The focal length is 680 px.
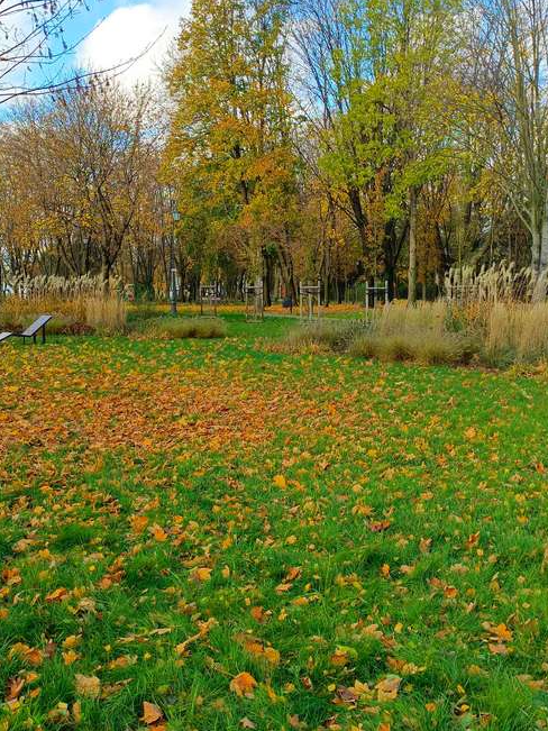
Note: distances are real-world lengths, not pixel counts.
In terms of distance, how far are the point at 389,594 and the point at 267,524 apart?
1.22 m

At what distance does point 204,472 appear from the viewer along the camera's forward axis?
6.01 m

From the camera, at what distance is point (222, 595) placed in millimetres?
3757

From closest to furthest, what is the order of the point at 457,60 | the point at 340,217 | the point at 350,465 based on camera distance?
the point at 350,465, the point at 457,60, the point at 340,217

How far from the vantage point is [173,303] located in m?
28.3

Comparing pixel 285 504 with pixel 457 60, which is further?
pixel 457 60

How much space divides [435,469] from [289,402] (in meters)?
3.09

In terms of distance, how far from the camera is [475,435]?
732cm

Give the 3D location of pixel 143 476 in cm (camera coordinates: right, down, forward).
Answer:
(-113, 95, 577)

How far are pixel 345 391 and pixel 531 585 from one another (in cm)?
581

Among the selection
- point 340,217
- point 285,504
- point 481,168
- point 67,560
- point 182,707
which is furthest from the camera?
point 340,217

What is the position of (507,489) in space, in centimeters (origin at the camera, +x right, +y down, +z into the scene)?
(185, 98, 568)

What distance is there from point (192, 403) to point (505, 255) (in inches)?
1227

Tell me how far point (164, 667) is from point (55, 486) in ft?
8.90

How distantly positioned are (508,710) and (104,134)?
25.1 m

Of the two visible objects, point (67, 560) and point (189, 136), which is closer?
point (67, 560)

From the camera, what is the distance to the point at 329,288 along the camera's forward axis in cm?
4334

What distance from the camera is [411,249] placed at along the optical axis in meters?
23.2

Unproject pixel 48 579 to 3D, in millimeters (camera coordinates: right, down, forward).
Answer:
(-1289, 1217, 3800)

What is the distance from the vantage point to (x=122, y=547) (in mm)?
4405

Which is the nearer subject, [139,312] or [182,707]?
[182,707]

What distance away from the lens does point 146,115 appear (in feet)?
86.3

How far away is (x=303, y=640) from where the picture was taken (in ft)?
11.0
